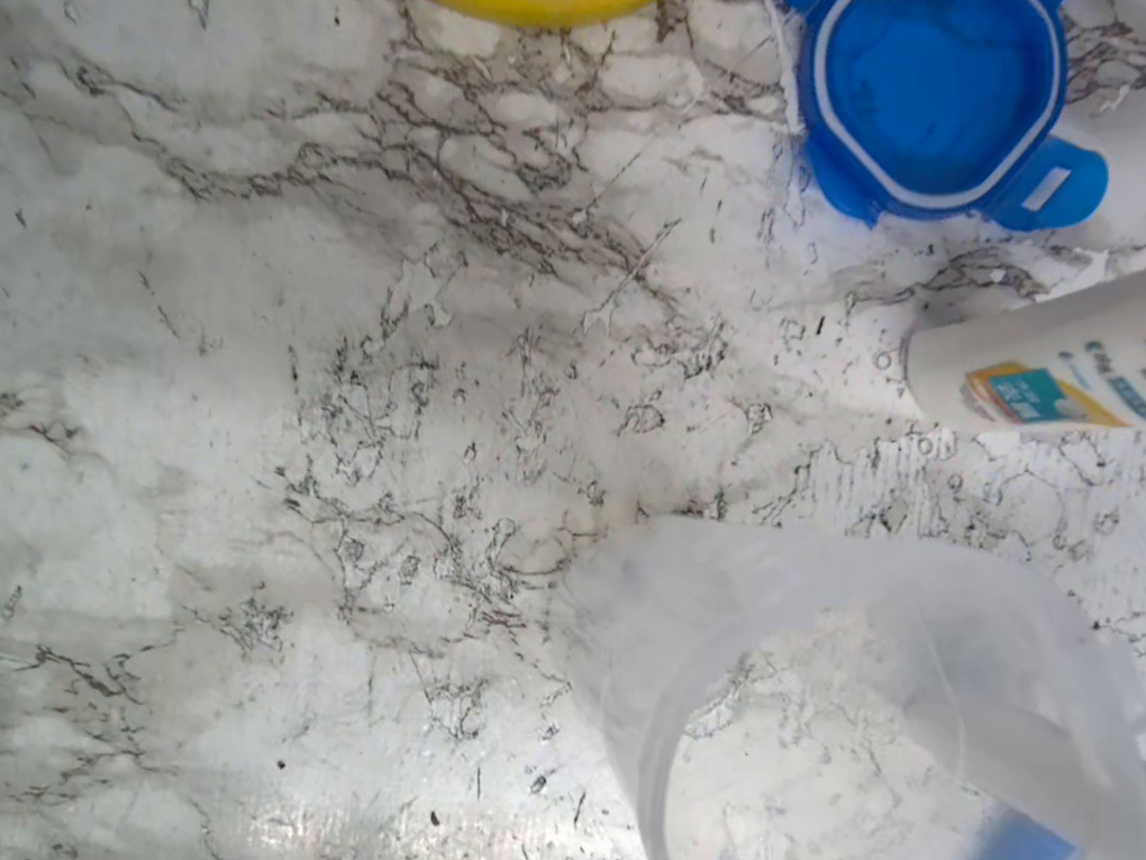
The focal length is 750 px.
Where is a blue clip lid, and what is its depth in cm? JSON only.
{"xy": [930, 51], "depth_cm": 23.8}
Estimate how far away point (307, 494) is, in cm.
23.6
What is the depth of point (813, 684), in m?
0.251
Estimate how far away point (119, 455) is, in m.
0.232
